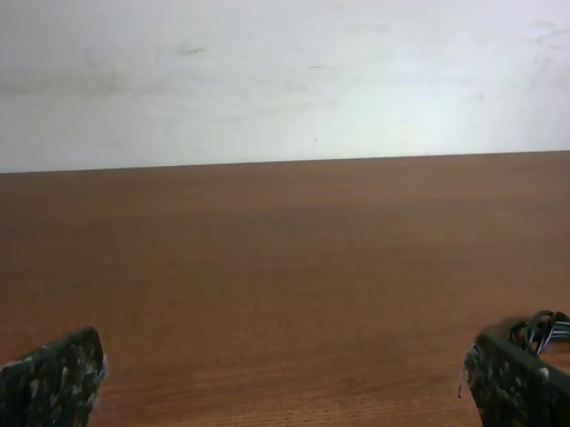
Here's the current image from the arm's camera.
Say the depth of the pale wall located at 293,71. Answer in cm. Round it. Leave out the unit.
57
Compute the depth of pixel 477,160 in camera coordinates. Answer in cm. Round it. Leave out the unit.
64
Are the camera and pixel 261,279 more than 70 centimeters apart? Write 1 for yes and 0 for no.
0
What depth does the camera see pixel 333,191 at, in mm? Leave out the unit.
541
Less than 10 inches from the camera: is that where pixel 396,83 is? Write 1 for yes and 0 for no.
0
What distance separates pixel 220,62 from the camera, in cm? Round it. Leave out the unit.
55
